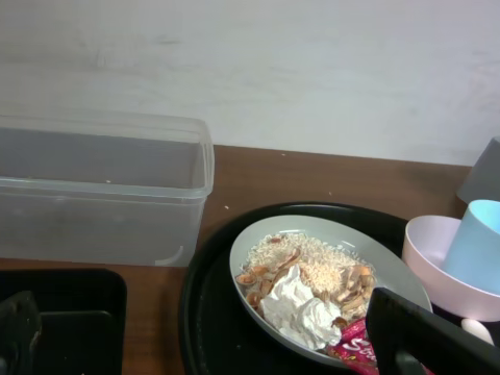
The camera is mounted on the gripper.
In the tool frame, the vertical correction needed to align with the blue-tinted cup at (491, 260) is 118 mm down.
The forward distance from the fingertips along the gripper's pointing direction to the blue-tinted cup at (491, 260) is 171 mm.
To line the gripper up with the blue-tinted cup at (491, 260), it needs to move 256 mm to the right.
